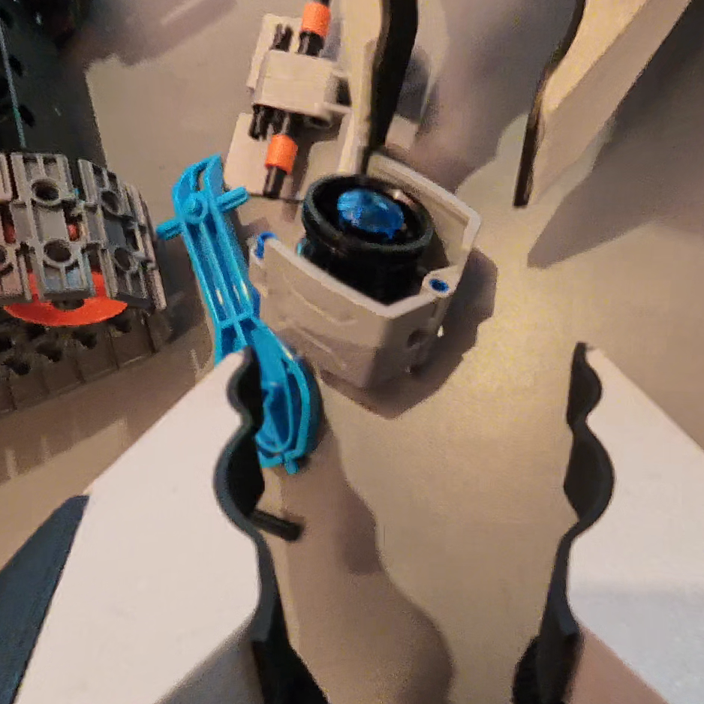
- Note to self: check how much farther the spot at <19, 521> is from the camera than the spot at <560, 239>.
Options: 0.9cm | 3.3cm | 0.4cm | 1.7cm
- 3.3cm
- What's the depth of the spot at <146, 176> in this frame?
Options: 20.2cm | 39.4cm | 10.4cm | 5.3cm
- 20.2cm
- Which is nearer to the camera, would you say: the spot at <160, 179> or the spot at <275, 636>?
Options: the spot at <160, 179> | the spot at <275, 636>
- the spot at <275, 636>
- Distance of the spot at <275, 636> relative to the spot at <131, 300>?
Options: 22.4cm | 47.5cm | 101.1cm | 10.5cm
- 10.5cm
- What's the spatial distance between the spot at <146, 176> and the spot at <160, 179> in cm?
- 0.5cm
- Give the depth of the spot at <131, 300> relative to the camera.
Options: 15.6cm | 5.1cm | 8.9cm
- 15.6cm
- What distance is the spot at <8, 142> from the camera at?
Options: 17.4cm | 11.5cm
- 17.4cm
